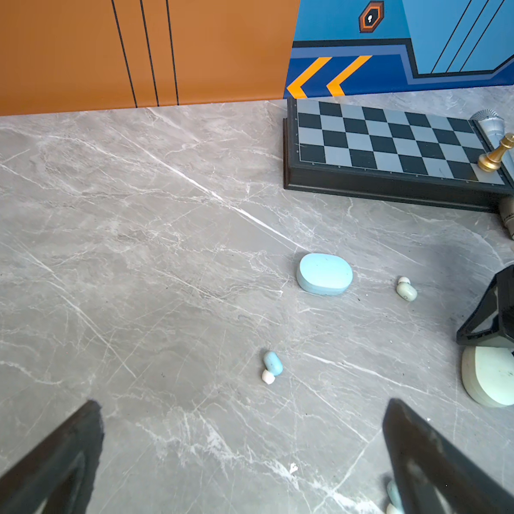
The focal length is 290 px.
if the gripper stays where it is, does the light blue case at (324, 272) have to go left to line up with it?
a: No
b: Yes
b
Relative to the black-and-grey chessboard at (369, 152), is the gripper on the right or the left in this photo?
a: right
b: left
b
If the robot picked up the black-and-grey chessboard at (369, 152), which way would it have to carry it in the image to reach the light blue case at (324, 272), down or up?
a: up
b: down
b
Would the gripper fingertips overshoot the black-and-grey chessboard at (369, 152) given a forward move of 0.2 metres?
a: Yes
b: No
b
